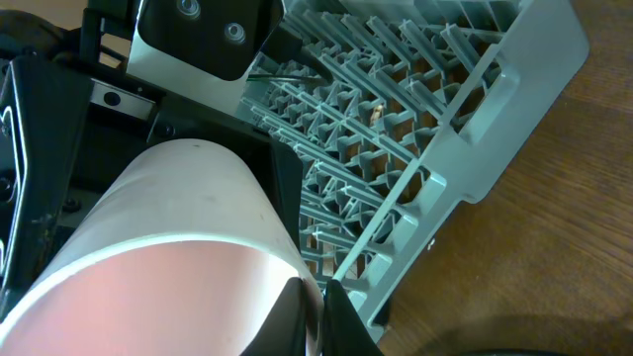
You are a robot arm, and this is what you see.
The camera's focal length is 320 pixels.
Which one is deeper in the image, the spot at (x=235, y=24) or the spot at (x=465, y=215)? the spot at (x=465, y=215)
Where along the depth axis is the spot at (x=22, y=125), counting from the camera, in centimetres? 8.5cm
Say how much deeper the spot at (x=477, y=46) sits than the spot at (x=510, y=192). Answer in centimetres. 6.0cm
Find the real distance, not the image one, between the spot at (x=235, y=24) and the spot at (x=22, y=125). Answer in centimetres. 7.9cm
